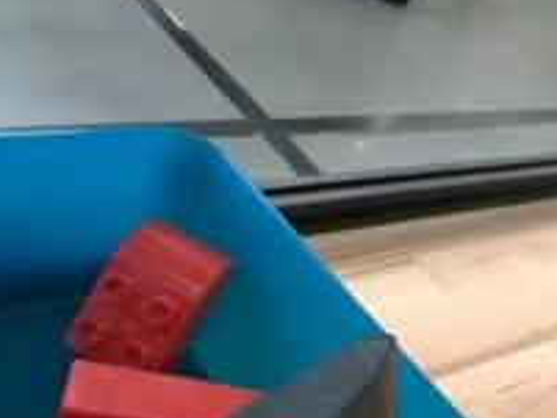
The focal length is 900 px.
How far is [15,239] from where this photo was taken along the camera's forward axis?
32.2cm

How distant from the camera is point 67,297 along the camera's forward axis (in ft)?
1.13

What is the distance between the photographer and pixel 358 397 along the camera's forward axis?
86 millimetres

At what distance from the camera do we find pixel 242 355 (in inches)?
12.61

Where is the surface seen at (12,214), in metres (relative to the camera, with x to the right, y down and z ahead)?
(-0.080, 0.002, 0.316)

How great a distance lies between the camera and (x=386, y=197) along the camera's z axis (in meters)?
0.44

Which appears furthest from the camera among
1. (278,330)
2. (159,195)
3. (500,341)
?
(500,341)

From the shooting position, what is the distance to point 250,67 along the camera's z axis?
2.71 meters

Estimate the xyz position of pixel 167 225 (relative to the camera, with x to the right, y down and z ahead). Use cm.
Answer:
(-3.5, 0.6, 32.1)

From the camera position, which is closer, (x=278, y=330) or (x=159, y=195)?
(x=278, y=330)

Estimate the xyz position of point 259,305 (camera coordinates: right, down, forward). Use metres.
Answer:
(-0.005, 0.032, 0.310)

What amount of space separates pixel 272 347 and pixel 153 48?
2.38 metres

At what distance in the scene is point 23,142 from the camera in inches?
11.90

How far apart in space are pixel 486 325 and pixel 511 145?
98.39 inches

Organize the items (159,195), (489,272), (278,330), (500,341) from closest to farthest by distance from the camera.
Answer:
(278,330), (159,195), (500,341), (489,272)

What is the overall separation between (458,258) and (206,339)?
15.5 centimetres

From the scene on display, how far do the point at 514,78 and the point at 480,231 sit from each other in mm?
2978

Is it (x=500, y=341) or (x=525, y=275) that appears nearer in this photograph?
(x=500, y=341)

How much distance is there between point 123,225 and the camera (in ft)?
1.12

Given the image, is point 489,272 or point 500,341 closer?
point 500,341

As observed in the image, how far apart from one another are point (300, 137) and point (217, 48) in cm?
46.1

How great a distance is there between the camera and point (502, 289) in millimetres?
426

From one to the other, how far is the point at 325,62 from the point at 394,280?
2.56 m
